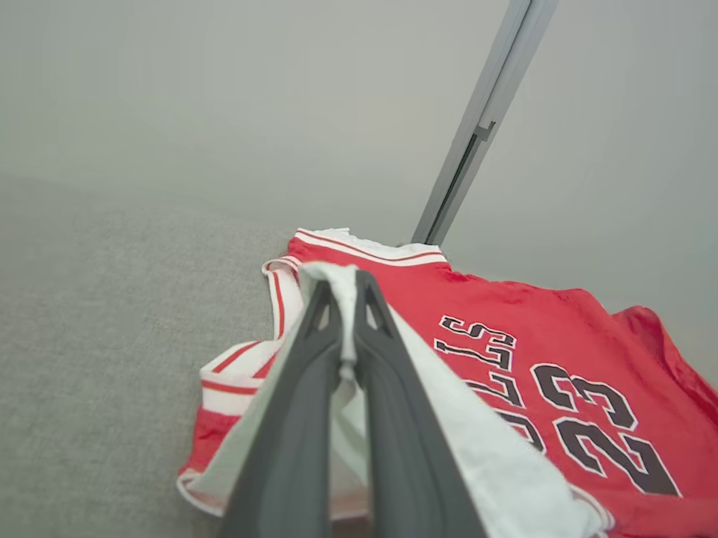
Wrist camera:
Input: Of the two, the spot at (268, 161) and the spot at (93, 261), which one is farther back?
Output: The spot at (268, 161) is the farther one.
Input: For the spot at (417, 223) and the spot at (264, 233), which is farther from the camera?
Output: The spot at (417, 223) is deeper.
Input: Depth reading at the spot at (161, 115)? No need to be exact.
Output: Close to 23 inches.
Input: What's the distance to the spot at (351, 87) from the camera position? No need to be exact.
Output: I'd say 23 inches.
